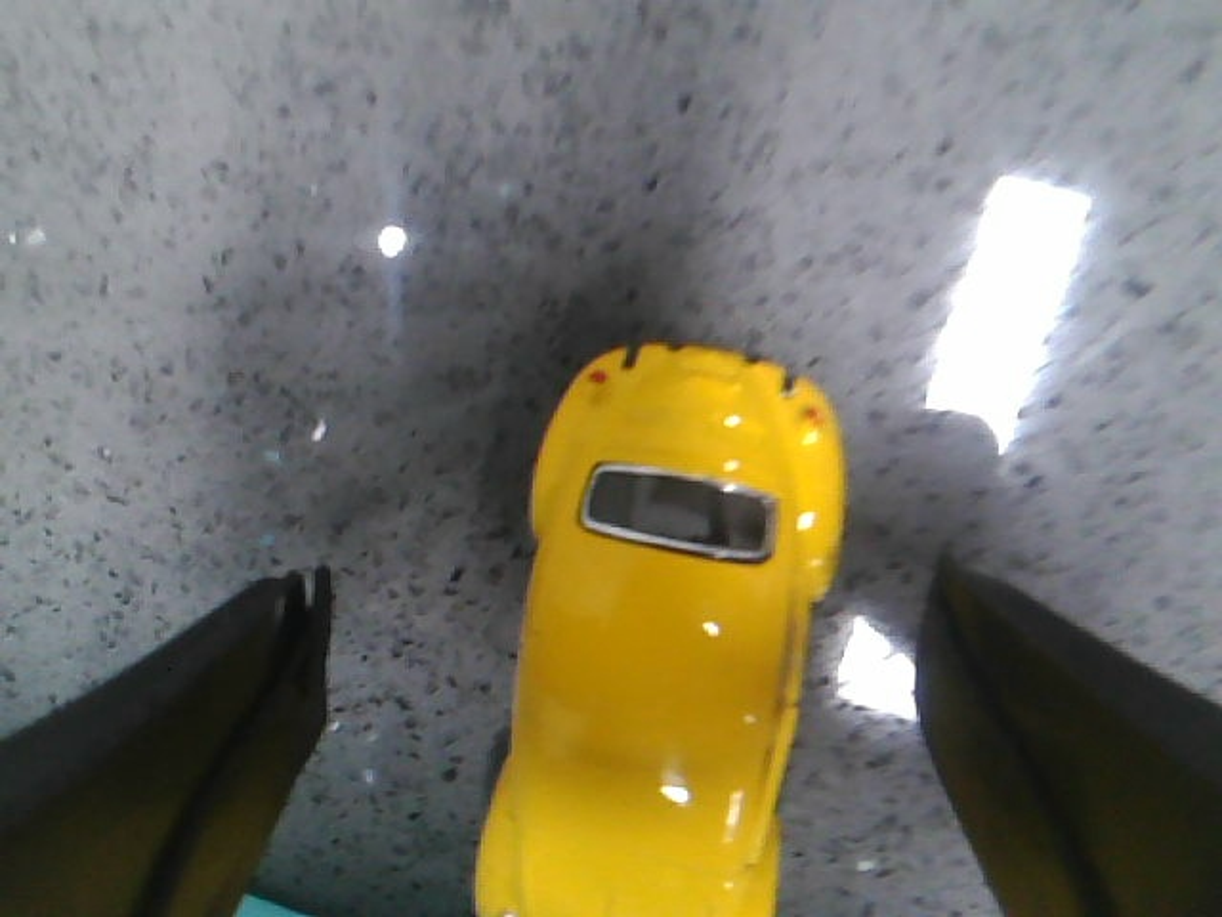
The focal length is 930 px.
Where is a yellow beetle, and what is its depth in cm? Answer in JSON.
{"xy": [690, 491], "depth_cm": 11.1}
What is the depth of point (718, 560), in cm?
10.8
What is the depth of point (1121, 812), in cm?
7.1
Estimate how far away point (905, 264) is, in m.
0.147
